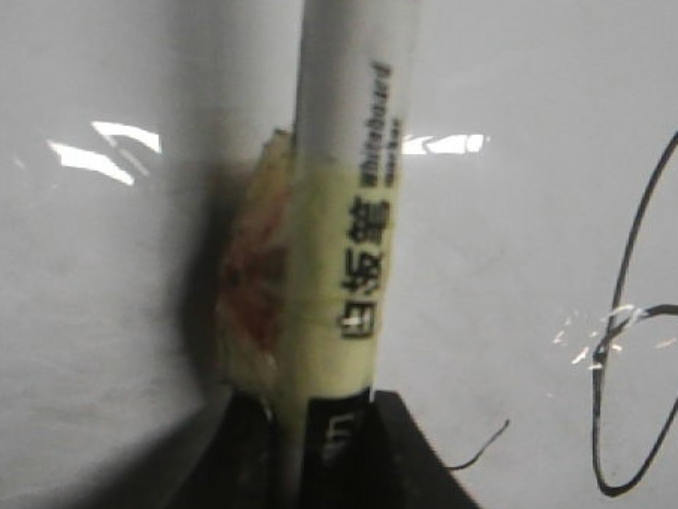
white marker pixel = <355, 175>
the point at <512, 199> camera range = 6.1 inches
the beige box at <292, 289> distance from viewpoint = no beige box visible
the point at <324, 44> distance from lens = 3.2 inches
